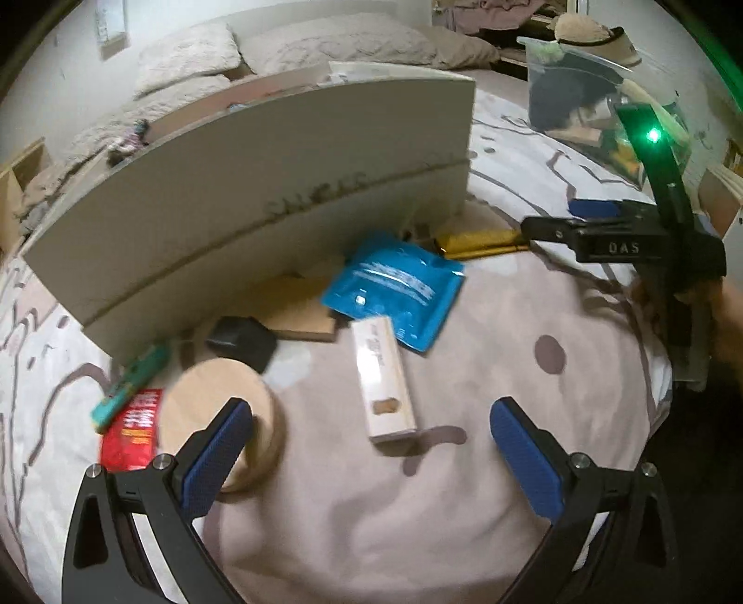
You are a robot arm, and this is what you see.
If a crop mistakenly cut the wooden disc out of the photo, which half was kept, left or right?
right
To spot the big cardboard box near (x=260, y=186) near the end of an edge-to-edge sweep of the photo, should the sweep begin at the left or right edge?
right
